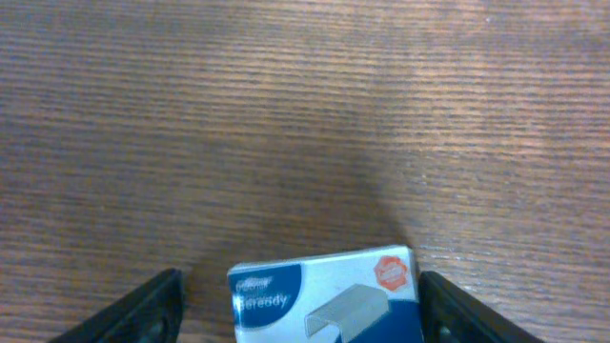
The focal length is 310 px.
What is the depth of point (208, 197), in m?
0.103
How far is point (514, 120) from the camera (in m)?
0.107
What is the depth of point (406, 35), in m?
0.111
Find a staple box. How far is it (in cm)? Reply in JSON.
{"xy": [337, 298], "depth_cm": 8.2}
